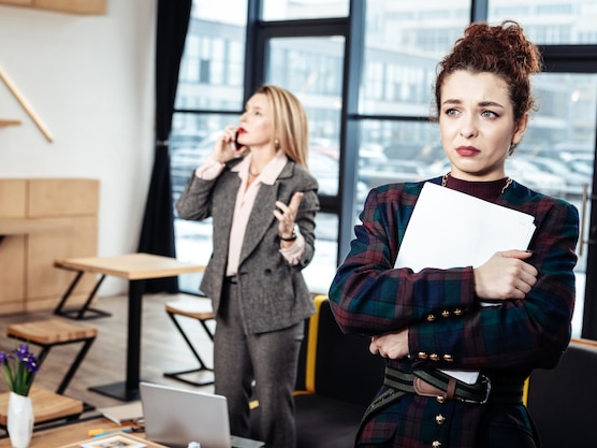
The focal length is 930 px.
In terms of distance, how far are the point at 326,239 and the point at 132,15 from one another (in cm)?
264

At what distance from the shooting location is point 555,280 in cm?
161

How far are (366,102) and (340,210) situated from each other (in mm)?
837

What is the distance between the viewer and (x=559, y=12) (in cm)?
604

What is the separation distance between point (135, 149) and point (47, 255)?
138 centimetres

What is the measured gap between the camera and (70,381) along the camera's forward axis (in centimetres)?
521

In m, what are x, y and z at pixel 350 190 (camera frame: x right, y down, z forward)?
(0.40, -0.26, 7.15)

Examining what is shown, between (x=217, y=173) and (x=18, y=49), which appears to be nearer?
(x=217, y=173)

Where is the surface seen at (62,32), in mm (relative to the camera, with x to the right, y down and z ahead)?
(-1908, -1547, 7530)

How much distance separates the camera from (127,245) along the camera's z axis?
324 inches

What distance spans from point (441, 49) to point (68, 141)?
3128 mm

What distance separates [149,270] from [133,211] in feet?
11.1

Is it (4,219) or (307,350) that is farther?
(4,219)

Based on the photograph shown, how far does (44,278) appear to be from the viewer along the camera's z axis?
732 cm

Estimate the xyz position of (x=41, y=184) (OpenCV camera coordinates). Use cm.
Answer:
(-200, -31, 725)

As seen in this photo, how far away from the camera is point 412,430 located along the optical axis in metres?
1.60

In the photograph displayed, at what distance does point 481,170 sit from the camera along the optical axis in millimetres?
1640

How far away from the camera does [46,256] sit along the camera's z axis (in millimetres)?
7307

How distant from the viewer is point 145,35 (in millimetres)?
8181

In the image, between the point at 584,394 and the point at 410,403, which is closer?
the point at 410,403

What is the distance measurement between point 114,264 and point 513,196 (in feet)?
12.4

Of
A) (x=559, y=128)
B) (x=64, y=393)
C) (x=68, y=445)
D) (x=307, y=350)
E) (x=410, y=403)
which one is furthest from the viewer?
(x=559, y=128)

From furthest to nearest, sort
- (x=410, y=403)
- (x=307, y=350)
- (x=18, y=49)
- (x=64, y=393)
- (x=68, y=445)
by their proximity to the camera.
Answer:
(x=18, y=49), (x=64, y=393), (x=307, y=350), (x=68, y=445), (x=410, y=403)
